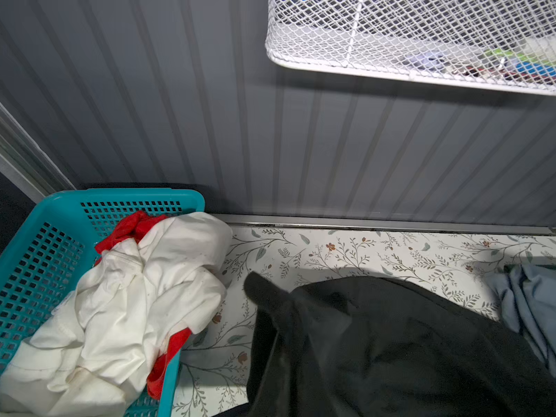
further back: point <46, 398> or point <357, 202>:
point <357, 202>
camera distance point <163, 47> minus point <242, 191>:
-19.9 centimeters
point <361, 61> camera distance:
19.9 centimeters
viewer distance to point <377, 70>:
19.3 centimeters
